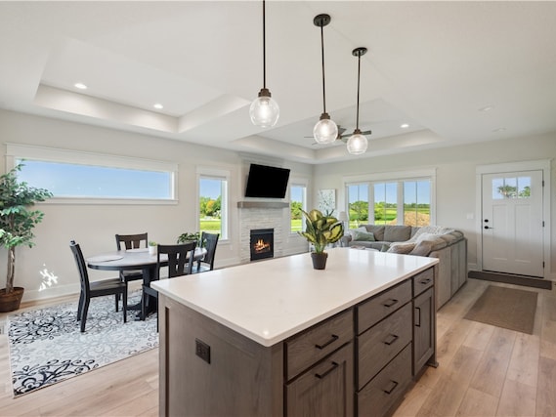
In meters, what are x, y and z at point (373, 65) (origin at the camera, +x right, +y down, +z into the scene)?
(0.88, -1.33, 2.68)

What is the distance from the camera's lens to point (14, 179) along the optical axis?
3.40 meters

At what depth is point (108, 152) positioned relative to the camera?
4.48 metres

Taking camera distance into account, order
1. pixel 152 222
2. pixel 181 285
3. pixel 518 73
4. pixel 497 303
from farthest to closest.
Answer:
1. pixel 152 222
2. pixel 497 303
3. pixel 518 73
4. pixel 181 285

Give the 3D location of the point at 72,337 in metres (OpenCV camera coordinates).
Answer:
(-2.05, 1.28, 2.73)

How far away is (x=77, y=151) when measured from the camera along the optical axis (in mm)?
4169

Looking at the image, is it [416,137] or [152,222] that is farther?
[416,137]

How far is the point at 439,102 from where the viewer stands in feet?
11.9

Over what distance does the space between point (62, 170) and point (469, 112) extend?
5900 millimetres

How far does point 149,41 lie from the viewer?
2241mm

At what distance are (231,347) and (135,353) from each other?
76.3 inches

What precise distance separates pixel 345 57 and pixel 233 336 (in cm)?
243

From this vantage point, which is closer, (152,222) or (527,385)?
(527,385)

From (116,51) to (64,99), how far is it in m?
1.95

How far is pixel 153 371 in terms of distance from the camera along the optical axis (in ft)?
7.38

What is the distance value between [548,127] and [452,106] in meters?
2.34

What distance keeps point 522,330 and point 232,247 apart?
189 inches

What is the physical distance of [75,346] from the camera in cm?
257

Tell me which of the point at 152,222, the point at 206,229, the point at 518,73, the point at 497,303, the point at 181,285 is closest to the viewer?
the point at 181,285

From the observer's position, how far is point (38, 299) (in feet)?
12.5

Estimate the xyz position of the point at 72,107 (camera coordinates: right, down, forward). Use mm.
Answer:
(-2781, -1361, 3709)

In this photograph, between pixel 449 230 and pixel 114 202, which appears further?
pixel 449 230

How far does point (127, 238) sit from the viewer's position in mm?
4046
